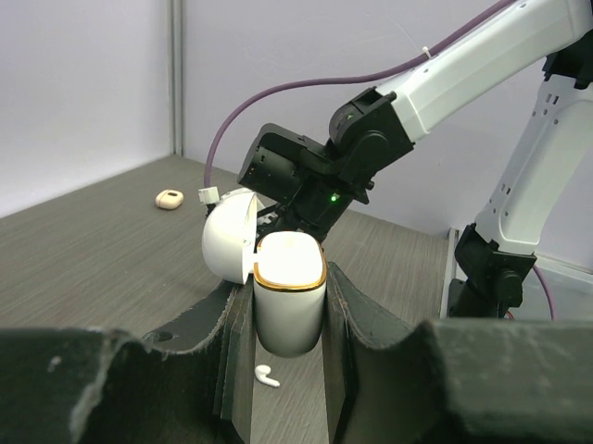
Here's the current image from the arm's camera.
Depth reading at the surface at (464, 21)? 64.1cm
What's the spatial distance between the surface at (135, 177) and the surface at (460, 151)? 68.8cm
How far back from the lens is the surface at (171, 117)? 93.7cm
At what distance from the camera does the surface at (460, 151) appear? 72.2cm
